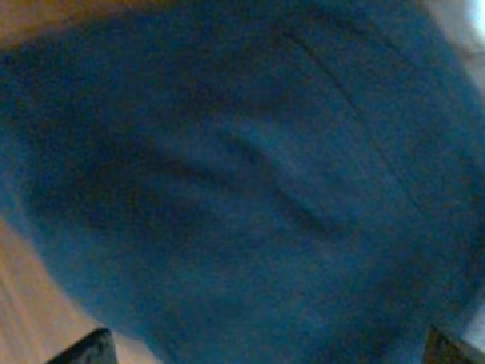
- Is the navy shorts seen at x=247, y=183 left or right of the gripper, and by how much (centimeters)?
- Just about 1.4 cm to the left.
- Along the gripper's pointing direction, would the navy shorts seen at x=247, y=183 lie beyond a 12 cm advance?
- Yes
